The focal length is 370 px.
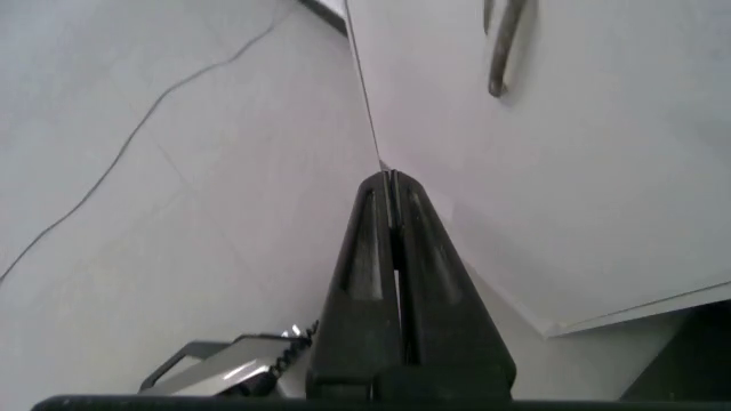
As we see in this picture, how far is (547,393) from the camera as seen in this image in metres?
0.717

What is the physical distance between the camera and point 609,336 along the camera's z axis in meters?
0.732

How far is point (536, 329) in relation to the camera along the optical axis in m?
0.746

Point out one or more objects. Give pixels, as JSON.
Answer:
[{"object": "handle", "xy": [501, 51]}]
